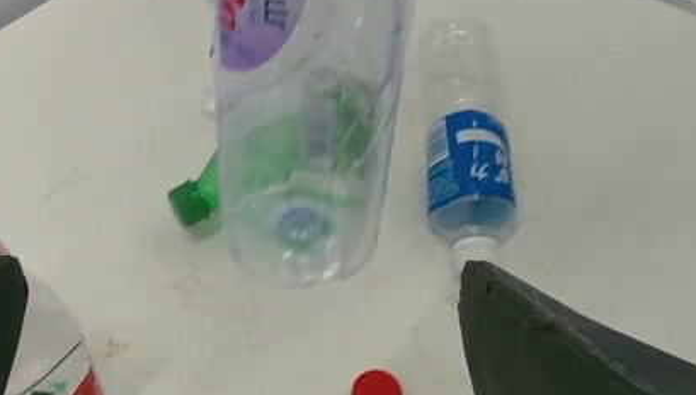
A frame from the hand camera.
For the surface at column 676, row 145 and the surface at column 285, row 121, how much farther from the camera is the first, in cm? 42.1
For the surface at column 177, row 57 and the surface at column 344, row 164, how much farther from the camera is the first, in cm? 44.8
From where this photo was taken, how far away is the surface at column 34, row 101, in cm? 62.2
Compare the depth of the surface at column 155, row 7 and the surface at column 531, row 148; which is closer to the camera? surface at column 531, row 148
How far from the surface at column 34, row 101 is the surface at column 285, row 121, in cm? 50.1
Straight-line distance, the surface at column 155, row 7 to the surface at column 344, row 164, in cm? 55.4
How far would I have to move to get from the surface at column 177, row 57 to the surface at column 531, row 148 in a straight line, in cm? 32.0
